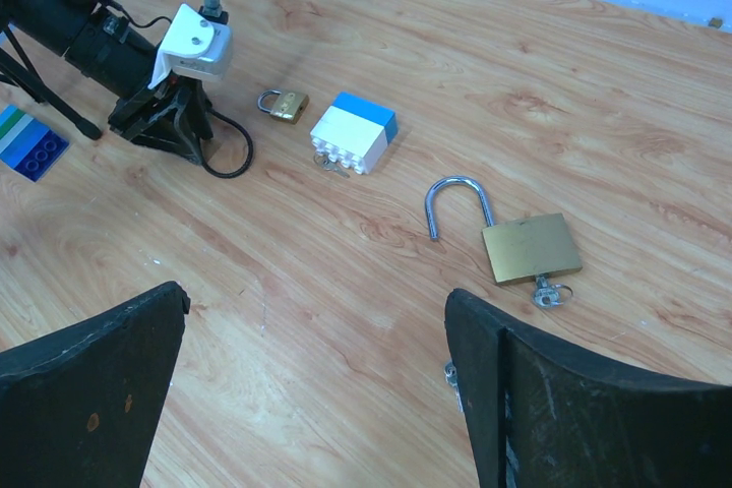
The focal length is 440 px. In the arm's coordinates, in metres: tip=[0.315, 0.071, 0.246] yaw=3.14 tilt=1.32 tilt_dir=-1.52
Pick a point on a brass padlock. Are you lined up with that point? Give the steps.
Brass padlock: pixel (292, 101)
Spot straight below the gripper: (380, 382)
Gap right in the picture ≈ -0.081 m
Gap up in the picture ≈ 0.297 m
Picture right, in the arm's axes = (cos(yaw), sin(yaw)) = (cos(3.14), sin(3.14)) = (-1.000, 0.002)
Picture up, in the arm's axes = (-sin(yaw), cos(yaw)) = (-0.002, -1.000)
Move = gap right * picture right + gap up * picture up = -0.081 * (-1.000, 0.002) + 0.297 * (-0.002, -1.000) = (0.080, -0.297) m
Goal = tip + move = (0.315, 0.071) + (0.080, -0.297) = (0.395, -0.226) m
Distance to move = sqrt(0.080^2 + (-0.297)^2) = 0.308 m
Lined up (within 0.02 m)? 0.308 >= 0.02, so no
